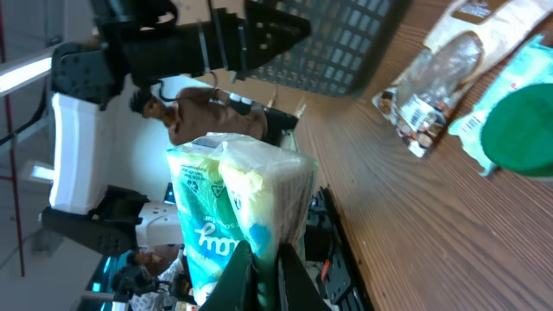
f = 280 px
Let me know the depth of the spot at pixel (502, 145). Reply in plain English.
The range from the camera to the spot at pixel (502, 145) is 21.0 centimetres.
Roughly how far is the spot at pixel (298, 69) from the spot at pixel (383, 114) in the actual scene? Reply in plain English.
The spot at pixel (298, 69) and the spot at pixel (383, 114) are 18.3 centimetres apart.
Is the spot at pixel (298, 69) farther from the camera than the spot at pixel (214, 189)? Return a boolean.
true
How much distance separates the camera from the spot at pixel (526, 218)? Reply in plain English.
From the viewpoint of this photo, the spot at pixel (526, 218) is 25.6 centimetres away.
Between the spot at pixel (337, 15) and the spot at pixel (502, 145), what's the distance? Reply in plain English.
The Euclidean distance from the spot at pixel (337, 15) to the spot at pixel (502, 145) measures 38.5 centimetres.
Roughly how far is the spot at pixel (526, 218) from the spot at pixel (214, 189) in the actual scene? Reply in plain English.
The spot at pixel (526, 218) and the spot at pixel (214, 189) sit about 30.4 centimetres from each other.
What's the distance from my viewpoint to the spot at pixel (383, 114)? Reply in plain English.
The spot at pixel (383, 114) is at a depth of 47.9 centimetres.
